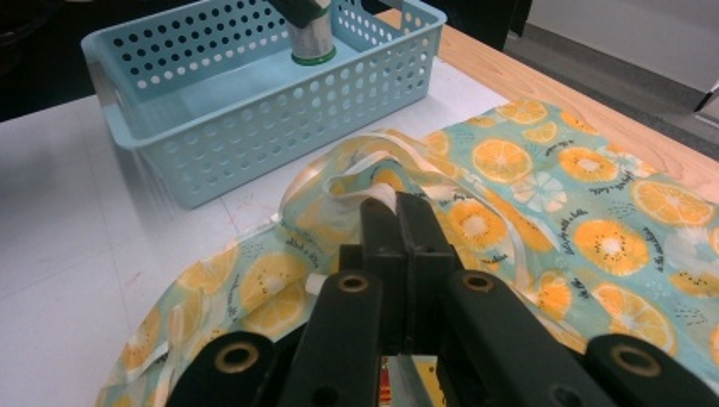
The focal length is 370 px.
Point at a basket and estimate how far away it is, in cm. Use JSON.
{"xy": [221, 128], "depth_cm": 27.2}
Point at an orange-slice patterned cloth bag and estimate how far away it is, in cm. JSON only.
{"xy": [585, 229], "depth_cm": 27.1}
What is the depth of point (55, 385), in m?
0.23
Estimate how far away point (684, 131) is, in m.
1.28
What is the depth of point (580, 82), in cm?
150.4
